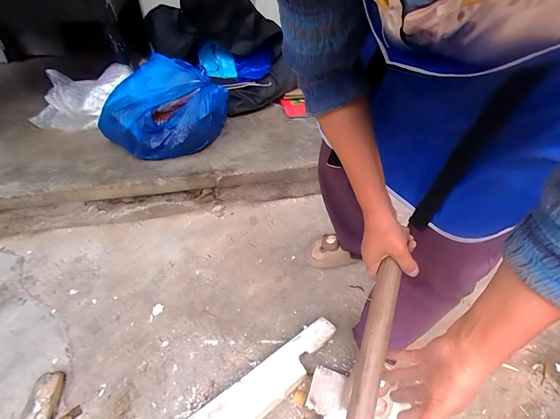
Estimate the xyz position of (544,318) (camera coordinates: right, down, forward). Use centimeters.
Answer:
(25.3, 10.5, 28.9)

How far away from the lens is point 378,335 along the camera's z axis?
403mm

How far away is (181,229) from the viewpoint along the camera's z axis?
1.062 m

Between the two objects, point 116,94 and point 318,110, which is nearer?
point 318,110

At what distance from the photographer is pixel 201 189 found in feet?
3.589

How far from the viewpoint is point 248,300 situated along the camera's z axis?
87.6 cm

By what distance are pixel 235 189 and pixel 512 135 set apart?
2.822 ft

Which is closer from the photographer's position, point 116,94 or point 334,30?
point 334,30

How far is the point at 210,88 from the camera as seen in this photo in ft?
3.339

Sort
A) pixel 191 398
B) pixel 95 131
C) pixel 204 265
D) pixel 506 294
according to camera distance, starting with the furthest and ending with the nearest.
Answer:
pixel 95 131 → pixel 204 265 → pixel 191 398 → pixel 506 294

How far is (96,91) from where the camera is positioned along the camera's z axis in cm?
113.7

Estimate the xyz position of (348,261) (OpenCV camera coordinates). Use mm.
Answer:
(220, 167, 963)

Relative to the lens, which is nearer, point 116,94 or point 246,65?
point 116,94

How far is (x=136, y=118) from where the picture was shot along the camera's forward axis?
975 millimetres

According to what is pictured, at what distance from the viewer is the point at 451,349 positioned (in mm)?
337

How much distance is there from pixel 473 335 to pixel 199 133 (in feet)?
3.109

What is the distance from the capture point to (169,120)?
105.4cm

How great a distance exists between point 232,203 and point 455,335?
906 millimetres

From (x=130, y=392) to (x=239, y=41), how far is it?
141.3cm

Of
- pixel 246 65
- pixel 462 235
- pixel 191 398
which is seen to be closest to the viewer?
pixel 462 235

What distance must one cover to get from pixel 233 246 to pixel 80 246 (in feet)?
1.661

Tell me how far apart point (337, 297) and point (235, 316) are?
0.307 m

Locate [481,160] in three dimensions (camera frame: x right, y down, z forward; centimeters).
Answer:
(27.4, -6.6, 41.0)
